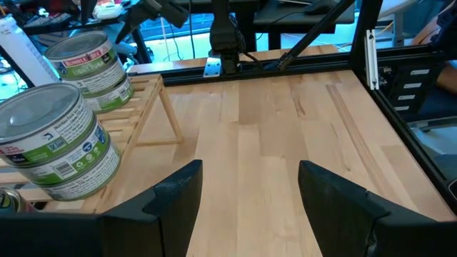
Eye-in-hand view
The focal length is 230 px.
After going 3.6 cm forward, am I still short of the blue-and-red labelled tin near (15,204)? Answer yes or no. Answer: yes
Is the blue-and-red labelled tin near (15,204) on the left or right of the gripper as seen in the photo? Answer: left
Ignoring left-right and up-down, how far ahead of the fingers along the gripper's axis is the green-labelled tin near (46,114) (centimetres)? Answer: around 9.1 cm
